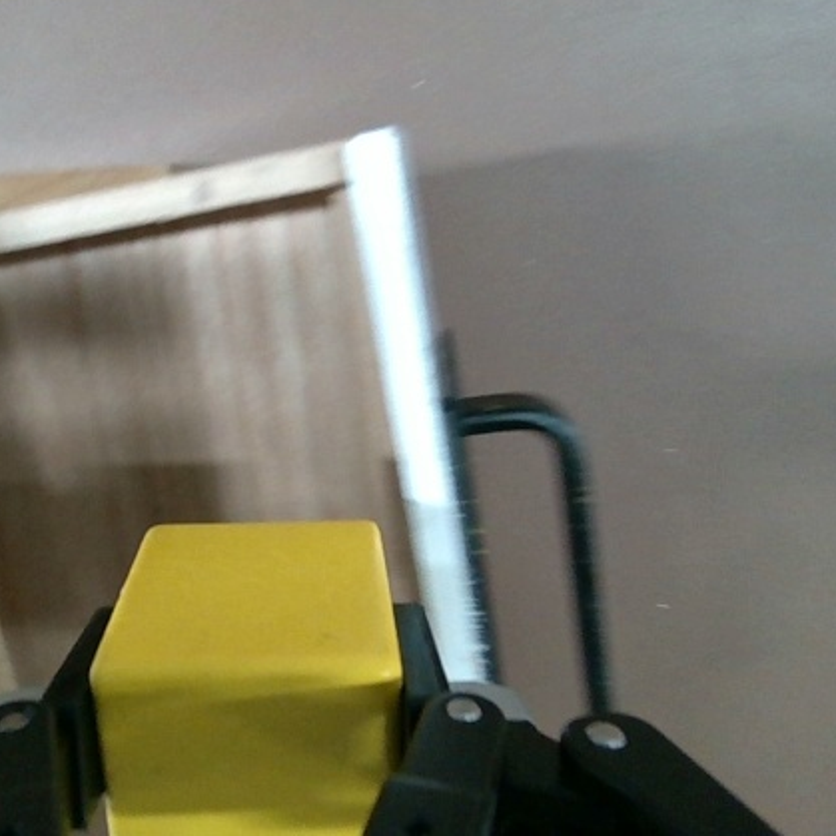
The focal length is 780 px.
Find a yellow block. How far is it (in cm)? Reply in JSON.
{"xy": [250, 675], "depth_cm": 12.6}
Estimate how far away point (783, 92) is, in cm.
30.5
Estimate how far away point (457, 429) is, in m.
0.197
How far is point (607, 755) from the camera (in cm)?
10.2
